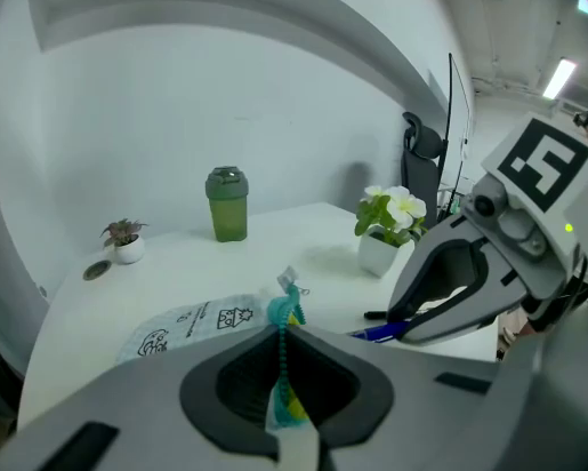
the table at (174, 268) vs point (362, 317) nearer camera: point (362, 317)
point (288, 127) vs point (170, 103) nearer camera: point (170, 103)
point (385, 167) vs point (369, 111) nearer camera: point (369, 111)
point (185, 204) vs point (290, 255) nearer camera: point (290, 255)
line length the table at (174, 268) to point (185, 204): 10.5 inches
